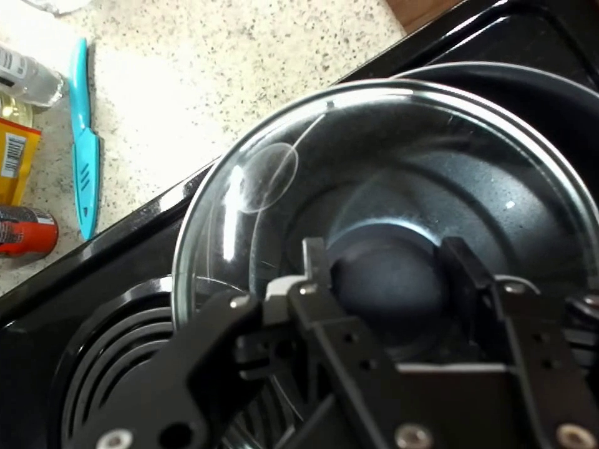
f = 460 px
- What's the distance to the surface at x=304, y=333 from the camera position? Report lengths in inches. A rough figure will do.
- 4 inches
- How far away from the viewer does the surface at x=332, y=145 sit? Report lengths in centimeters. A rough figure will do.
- 20 centimeters
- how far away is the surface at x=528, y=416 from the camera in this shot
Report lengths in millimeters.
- 77 millimeters
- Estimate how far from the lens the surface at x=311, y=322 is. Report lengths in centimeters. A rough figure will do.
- 11 centimeters
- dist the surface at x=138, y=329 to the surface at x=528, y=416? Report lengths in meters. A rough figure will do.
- 0.31 meters
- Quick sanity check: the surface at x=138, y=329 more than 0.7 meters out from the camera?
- no
